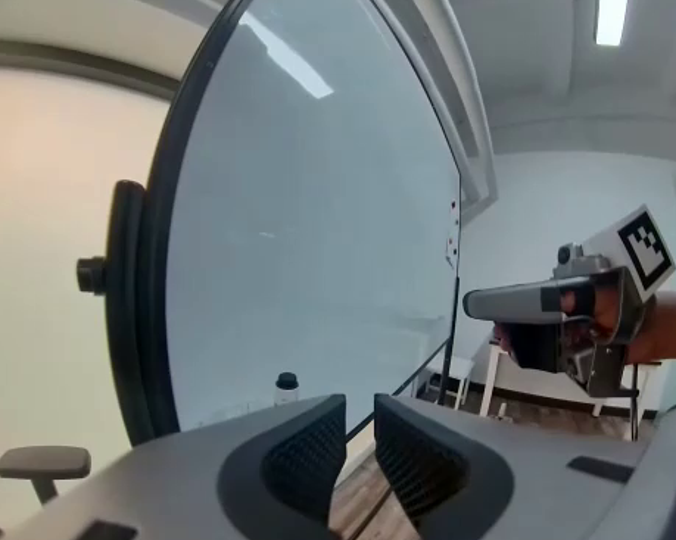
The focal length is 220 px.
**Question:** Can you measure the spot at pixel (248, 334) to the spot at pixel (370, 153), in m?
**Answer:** 0.318 m.

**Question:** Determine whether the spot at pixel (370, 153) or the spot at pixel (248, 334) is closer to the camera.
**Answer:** The spot at pixel (248, 334).

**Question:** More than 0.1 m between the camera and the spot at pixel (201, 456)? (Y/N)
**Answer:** N.

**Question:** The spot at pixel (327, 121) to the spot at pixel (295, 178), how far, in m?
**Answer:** 0.102 m.

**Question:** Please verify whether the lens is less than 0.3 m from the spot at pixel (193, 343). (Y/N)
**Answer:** Y.

